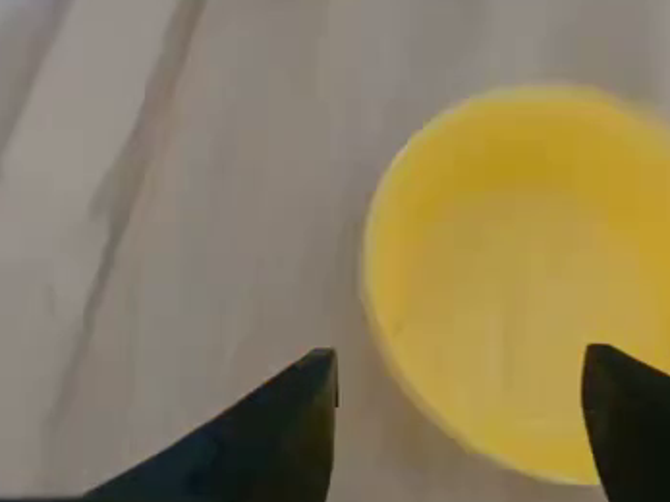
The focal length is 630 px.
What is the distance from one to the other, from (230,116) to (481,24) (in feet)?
0.389

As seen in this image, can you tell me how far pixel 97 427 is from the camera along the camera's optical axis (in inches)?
8.01

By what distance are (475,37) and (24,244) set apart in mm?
197

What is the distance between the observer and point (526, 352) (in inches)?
8.19

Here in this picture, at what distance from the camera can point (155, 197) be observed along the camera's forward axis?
0.236m

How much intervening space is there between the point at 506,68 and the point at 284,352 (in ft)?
0.504

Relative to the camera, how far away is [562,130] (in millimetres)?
205

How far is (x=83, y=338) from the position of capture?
214mm

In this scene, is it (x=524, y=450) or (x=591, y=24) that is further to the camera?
(x=591, y=24)

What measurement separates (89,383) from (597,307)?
0.569 feet

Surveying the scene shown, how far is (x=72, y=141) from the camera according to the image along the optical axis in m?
0.244

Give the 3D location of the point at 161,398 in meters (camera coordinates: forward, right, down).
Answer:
(0.207, -0.056, 0.048)

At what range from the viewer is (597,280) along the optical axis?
217 millimetres

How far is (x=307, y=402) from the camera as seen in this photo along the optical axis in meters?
0.083

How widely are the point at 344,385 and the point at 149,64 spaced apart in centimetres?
15.0

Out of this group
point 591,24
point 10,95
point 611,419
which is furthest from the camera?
point 591,24

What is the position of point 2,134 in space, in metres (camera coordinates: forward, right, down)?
(0.244, -0.122, -0.043)

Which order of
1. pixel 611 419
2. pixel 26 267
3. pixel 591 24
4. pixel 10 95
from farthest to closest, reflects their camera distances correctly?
pixel 591 24, pixel 10 95, pixel 26 267, pixel 611 419

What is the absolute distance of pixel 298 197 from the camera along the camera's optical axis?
237 millimetres

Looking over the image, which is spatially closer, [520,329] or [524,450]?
[524,450]

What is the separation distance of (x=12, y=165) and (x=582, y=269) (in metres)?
0.210

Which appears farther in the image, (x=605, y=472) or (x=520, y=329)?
(x=520, y=329)

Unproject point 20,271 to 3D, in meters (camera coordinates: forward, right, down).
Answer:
(0.223, -0.106, 0.007)
